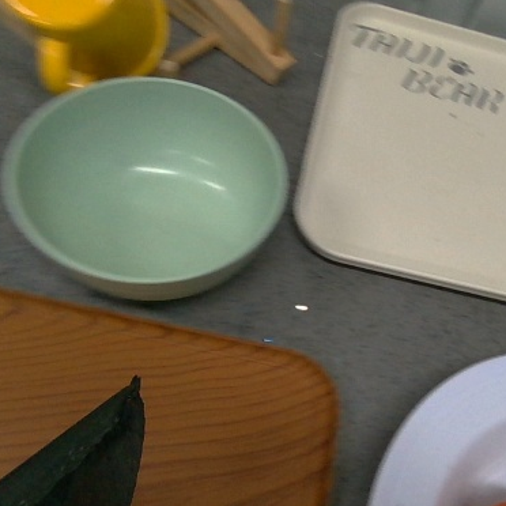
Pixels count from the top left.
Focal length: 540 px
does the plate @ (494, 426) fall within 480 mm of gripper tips yes
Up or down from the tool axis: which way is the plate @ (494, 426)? down
